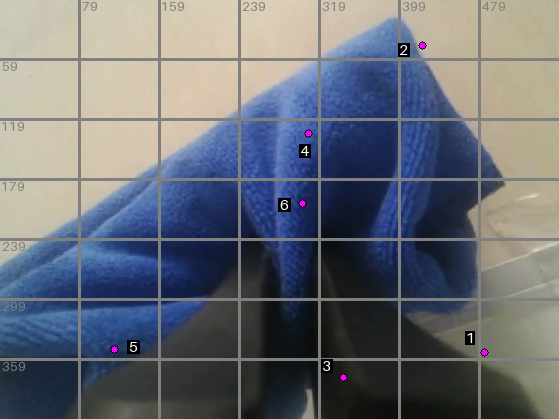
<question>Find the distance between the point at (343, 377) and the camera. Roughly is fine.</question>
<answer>0.06m.</answer>
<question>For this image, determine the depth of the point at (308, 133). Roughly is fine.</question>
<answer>It's roughly 0.10m from the lens.</answer>
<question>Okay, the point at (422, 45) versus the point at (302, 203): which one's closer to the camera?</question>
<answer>The point at (302, 203) is closer.</answer>
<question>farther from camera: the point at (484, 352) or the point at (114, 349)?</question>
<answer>The farther one is the point at (484, 352).</answer>
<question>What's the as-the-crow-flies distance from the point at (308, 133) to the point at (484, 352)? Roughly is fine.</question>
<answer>0.10m or so.</answer>
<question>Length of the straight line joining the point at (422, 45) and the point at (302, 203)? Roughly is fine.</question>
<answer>Close to 0.12m.</answer>
